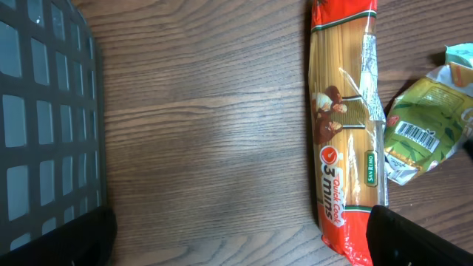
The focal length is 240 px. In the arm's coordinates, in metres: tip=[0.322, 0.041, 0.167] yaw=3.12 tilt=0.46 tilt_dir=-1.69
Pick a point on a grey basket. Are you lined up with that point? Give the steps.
Grey basket: at (52, 111)
Where the gripper would land: (228, 164)
Error right in the image ≈ -0.111 m
Error up in the image ≈ 0.047 m
Image right, in the arm's axes = (cos(yaw), sin(yaw)) = (cos(3.12), sin(3.12)) = (-1.000, 0.022)
Image up, in the arm's axes = (-sin(yaw), cos(yaw)) = (-0.022, -1.000)
Move = error right × image right + error up × image up = -0.111 × (-1.000, 0.022) + 0.047 × (-0.022, -1.000) = (0.110, -0.049) m
Target = tip + move = (0.322, 0.041) + (0.110, -0.049) = (0.432, -0.008) m
Distance to move = √(0.110² + (-0.049)²) = 0.120 m
Lined up (within 0.02 m)? 0.120 ≥ 0.02, so no
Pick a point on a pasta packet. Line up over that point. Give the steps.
Pasta packet: at (349, 119)
Where the gripper would land: (228, 164)
Error right in the image ≈ 0.110 m
Error up in the image ≈ 0.049 m
Image right, in the arm's axes = (cos(yaw), sin(yaw)) = (cos(3.12), sin(3.12)) = (-1.000, 0.022)
Image up, in the arm's axes = (-sin(yaw), cos(yaw)) = (-0.022, -1.000)
Move = error right × image right + error up × image up = 0.110 × (-1.000, 0.022) + 0.049 × (-0.022, -1.000) = (-0.111, -0.047) m
Target = tip + move = (0.322, 0.041) + (-0.111, -0.047) = (0.211, -0.006) m
Distance to move = √((-0.111)² + (-0.047)²) = 0.121 m
Lined up before moving (within 0.02 m)? 0.121 ≥ 0.02, so no
